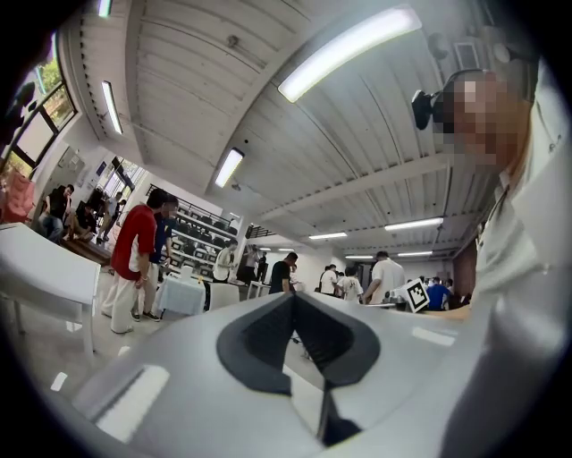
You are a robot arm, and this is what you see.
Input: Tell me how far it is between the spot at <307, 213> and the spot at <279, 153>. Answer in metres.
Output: about 1.9 metres
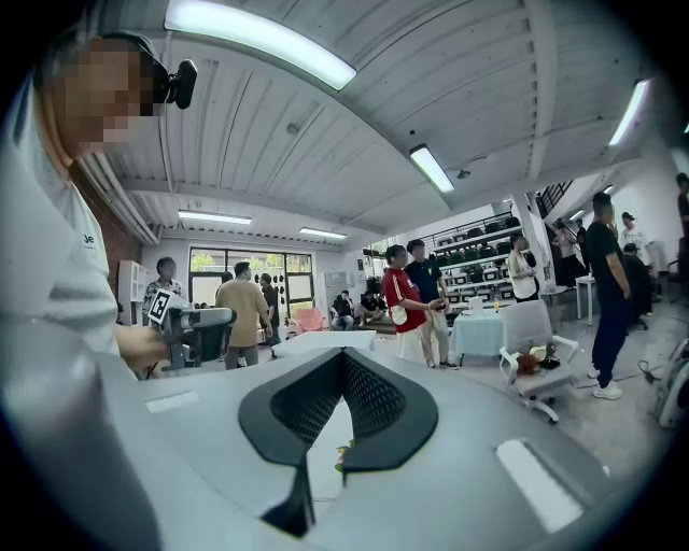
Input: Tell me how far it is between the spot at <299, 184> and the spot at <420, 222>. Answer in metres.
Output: about 3.0 metres
